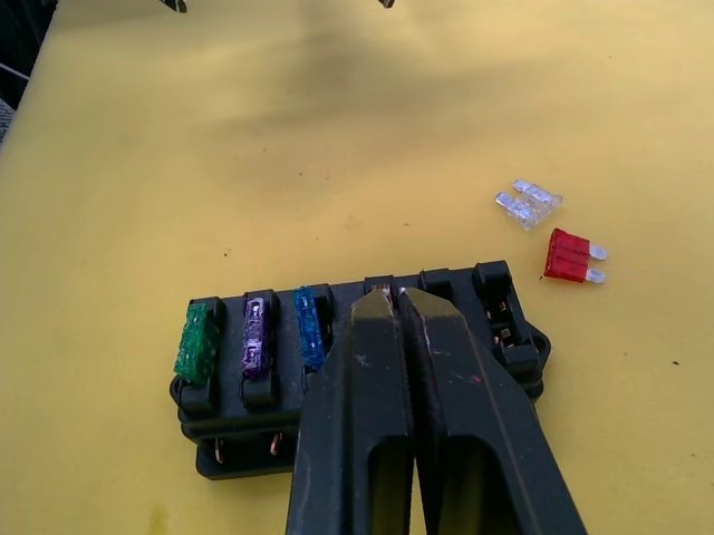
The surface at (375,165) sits 18.7 cm from the camera.
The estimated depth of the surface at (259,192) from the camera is 18.3 cm.
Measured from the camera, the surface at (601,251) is 15.1 cm away.
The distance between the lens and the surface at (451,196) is 17.4 cm.
